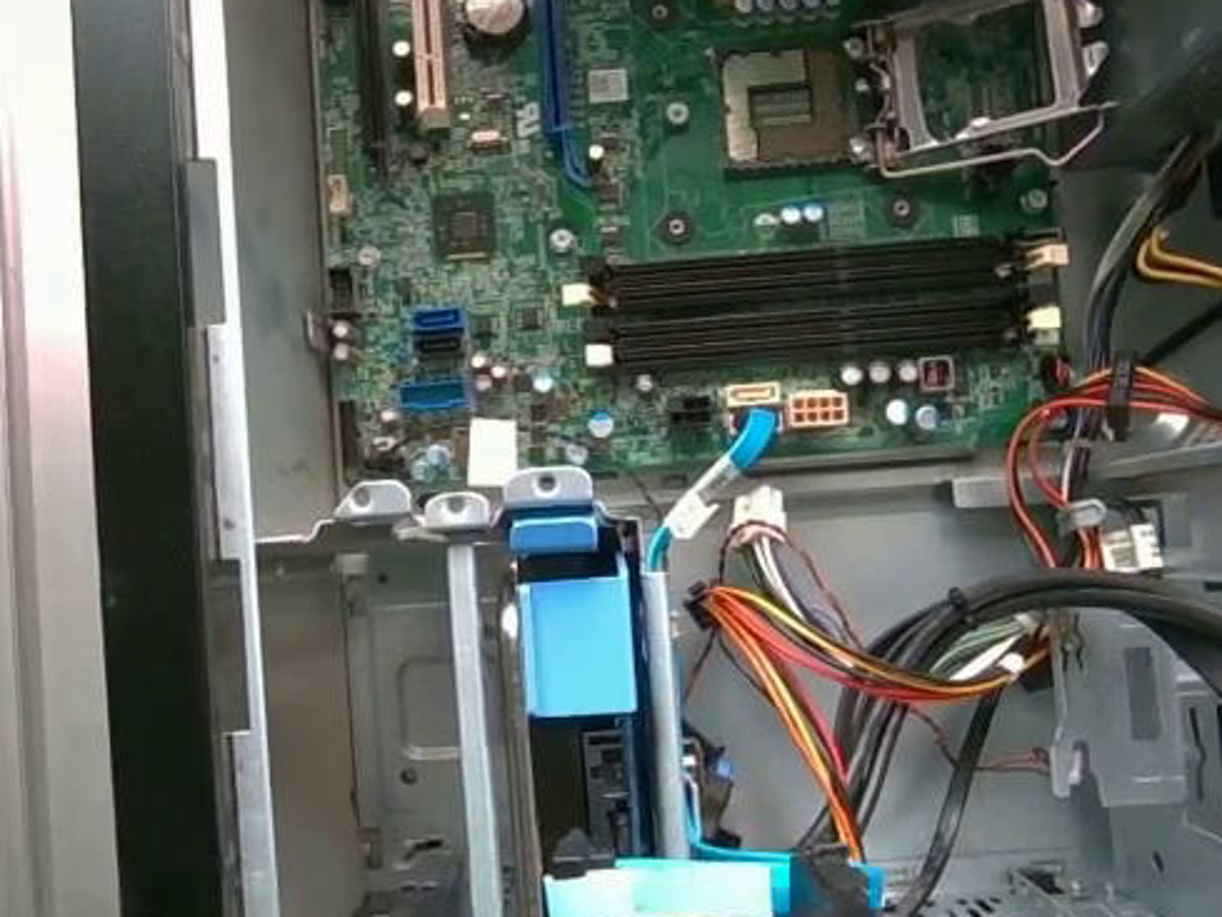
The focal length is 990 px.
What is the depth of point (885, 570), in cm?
34.2
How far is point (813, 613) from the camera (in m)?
0.292
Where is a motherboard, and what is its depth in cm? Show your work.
Location: (640, 201)
Edges: (326, 196), (1050, 196)
Size in pixels = 1050 - 326 = 724 px
Physical size ≈ 24.4 cm
Depth = focal length × physical size / size in pixels = 990 × 24.4 / 724 = 33.4 cm
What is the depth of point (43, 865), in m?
0.356
